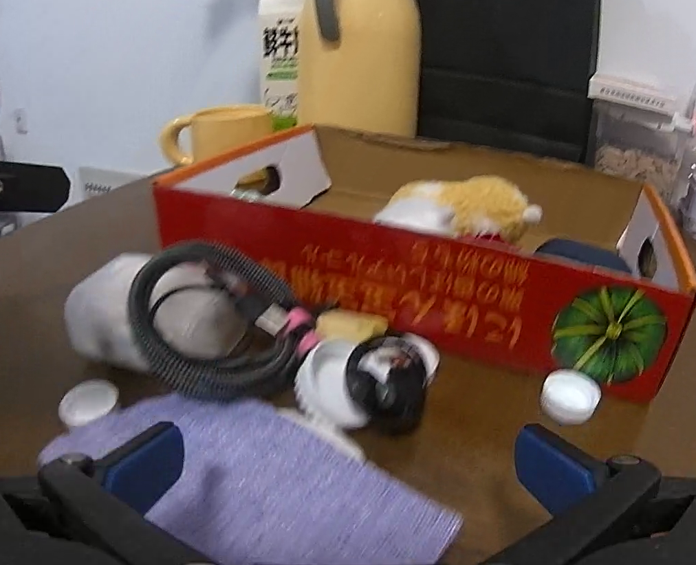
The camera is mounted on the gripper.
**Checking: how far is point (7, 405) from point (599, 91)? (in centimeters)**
approximately 56.7 cm

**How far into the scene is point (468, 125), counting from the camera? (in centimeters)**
approximately 59.8 cm

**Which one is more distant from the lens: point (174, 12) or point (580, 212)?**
point (174, 12)

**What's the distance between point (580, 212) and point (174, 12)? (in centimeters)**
approximately 88.6 cm

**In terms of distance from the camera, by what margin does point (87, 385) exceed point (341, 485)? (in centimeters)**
approximately 5.0 cm

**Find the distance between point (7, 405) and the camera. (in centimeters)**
approximately 22.4 cm

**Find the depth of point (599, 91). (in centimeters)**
approximately 46.0 cm

